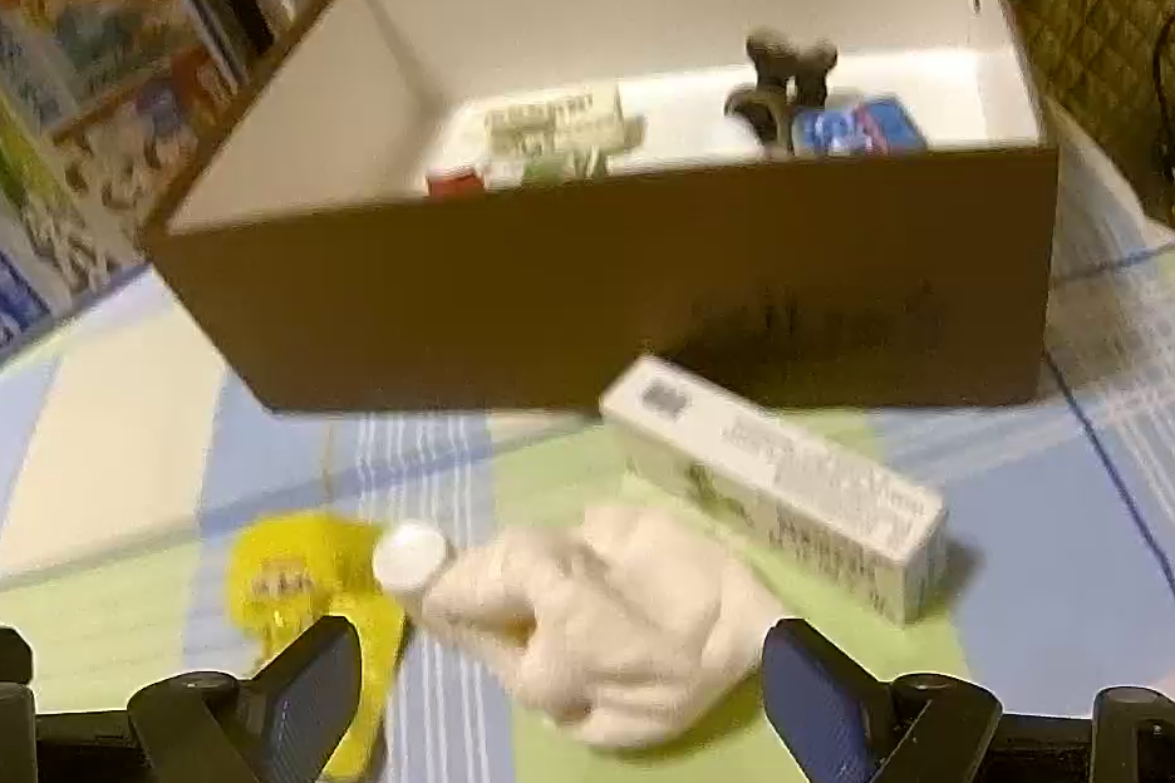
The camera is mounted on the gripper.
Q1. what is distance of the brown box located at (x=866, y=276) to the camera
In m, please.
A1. About 0.286 m

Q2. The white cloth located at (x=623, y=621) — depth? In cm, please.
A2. About 25.8 cm

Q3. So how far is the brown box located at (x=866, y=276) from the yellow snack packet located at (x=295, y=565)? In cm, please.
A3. About 23.3 cm

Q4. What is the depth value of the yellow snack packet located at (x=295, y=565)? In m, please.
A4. About 0.350 m

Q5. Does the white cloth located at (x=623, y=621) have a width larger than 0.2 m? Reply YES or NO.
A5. NO

